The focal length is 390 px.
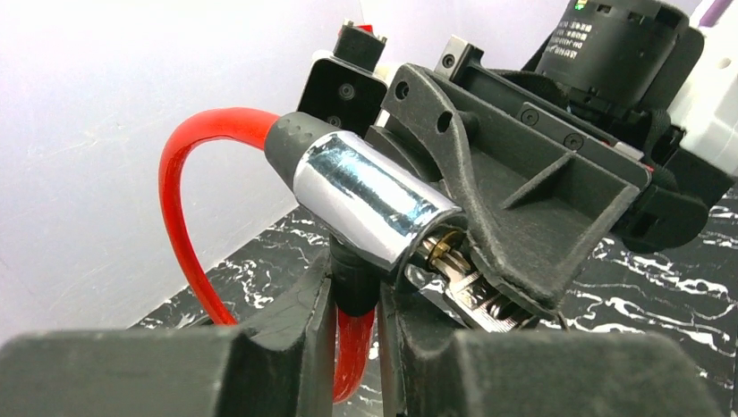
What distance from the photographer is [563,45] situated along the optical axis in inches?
8.07

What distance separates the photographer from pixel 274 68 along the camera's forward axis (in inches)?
28.96

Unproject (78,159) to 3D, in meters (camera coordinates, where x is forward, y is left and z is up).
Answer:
(0.525, 0.403, 0.068)

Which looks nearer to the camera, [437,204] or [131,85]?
[437,204]

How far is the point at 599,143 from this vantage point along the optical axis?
0.429ft

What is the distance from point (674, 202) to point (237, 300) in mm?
564

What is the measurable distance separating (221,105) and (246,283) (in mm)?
310

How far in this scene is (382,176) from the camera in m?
0.091

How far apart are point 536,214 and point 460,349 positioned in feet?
0.283

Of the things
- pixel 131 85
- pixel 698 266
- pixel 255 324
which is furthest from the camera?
pixel 131 85

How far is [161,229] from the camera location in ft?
2.061

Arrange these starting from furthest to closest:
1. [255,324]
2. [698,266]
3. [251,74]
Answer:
[251,74], [698,266], [255,324]

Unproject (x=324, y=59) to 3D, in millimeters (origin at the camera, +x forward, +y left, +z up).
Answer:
(187, 22, 72)

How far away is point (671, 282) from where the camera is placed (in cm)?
45.1

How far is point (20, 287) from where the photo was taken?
1.645 ft

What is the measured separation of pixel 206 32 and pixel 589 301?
68.1 centimetres

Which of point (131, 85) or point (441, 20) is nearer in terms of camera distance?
point (131, 85)

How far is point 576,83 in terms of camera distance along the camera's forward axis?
0.195m

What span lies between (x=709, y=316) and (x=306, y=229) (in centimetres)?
59.2

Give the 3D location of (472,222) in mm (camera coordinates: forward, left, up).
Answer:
(90, -24, -3)

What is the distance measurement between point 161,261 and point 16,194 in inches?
8.44

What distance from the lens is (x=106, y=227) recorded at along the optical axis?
567mm

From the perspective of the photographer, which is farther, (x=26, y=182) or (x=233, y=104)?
(x=233, y=104)
